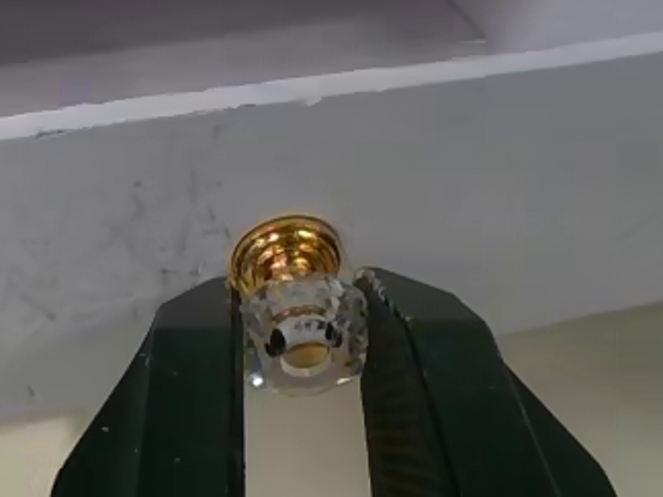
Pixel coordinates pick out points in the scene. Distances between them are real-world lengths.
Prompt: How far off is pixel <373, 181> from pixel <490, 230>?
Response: Roughly 21 millimetres

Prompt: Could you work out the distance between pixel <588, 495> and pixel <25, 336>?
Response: Roughly 68 millimetres

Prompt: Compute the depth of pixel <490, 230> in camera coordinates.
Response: Roughly 112 millimetres

